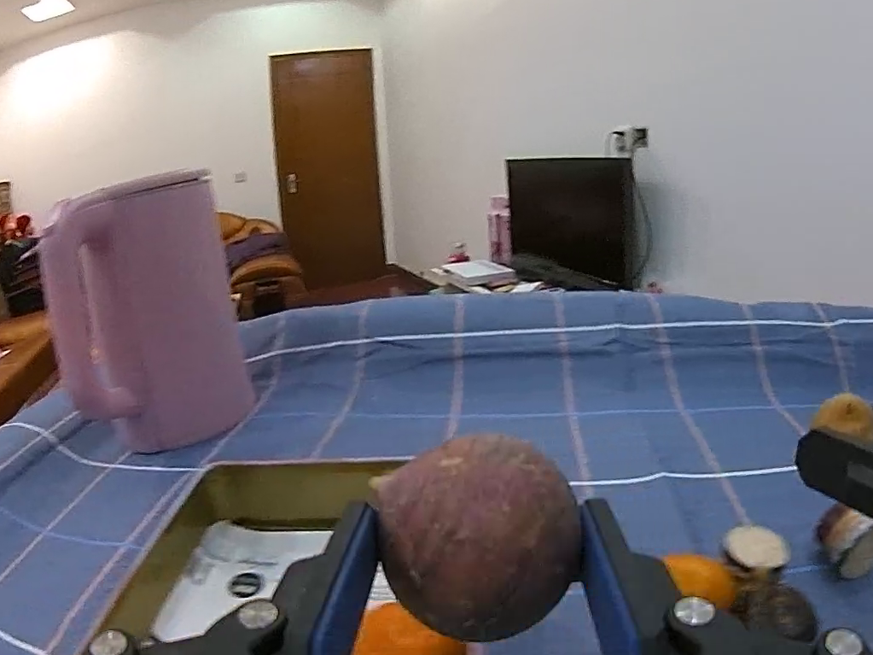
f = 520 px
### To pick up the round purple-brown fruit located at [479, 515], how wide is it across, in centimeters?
Approximately 4.2 cm

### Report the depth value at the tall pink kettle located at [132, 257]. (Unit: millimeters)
Approximately 311 mm

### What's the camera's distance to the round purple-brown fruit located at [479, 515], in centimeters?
Approximately 9.8 cm

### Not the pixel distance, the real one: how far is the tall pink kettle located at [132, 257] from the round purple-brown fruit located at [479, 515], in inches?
Approximately 13.7 in

